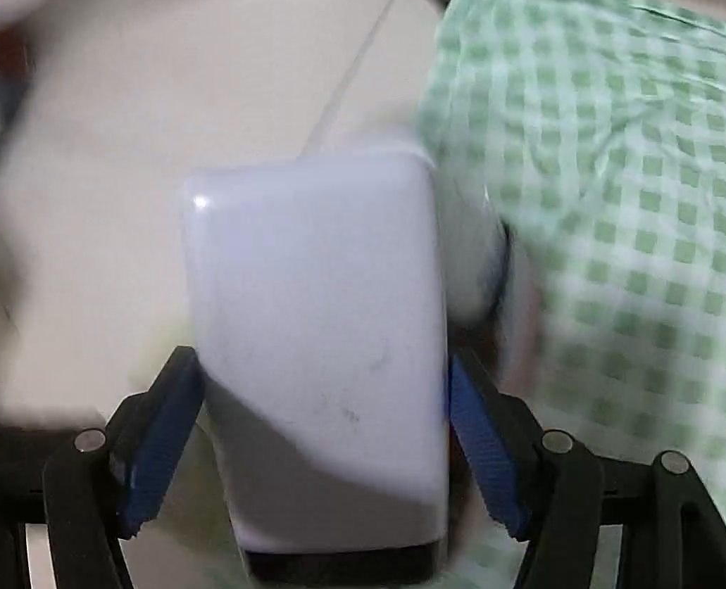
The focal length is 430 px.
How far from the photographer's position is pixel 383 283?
0.322 ft

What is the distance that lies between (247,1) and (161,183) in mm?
337

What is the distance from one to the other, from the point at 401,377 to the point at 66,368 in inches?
21.41

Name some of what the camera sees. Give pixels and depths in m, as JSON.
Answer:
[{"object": "white power bank", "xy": [324, 358], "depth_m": 0.100}]

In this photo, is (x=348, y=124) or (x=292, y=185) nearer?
(x=292, y=185)

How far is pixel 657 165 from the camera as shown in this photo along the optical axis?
244 millimetres

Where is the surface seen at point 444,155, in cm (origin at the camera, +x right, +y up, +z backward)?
(6.6, 10.7, -32.3)

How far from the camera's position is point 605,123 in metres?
0.267

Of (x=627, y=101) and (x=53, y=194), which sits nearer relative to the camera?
(x=627, y=101)

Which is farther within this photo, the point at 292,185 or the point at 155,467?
the point at 292,185

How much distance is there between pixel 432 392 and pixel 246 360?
1.79 inches

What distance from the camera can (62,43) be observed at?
3.456 ft

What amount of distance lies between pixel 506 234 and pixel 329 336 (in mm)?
206

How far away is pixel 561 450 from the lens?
7.6 centimetres

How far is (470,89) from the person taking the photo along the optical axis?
327 mm

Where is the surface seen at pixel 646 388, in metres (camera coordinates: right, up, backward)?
(0.175, -0.062, -0.221)

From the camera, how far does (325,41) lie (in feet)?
1.411

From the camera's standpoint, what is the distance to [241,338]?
0.327 feet
